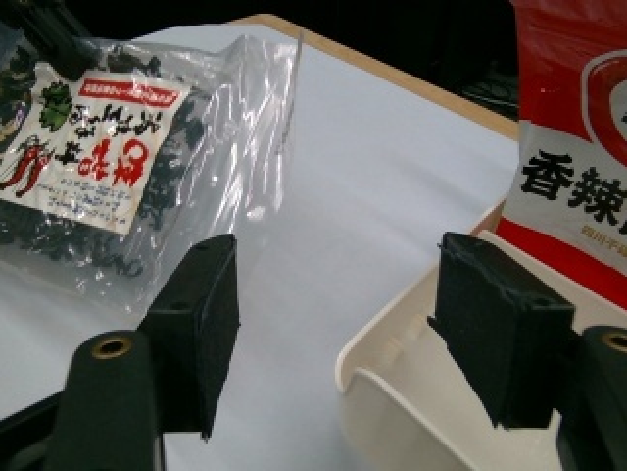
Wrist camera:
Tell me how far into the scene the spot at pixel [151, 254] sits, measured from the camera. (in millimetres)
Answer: Around 253 mm
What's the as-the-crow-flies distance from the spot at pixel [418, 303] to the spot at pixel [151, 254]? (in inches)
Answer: Around 6.4 in
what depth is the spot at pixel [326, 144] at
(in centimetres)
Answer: Around 42.6 cm
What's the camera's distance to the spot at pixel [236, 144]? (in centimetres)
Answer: Around 26.5 cm
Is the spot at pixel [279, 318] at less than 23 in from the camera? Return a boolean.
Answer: True
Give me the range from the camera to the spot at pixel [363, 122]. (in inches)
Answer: Around 18.1 in
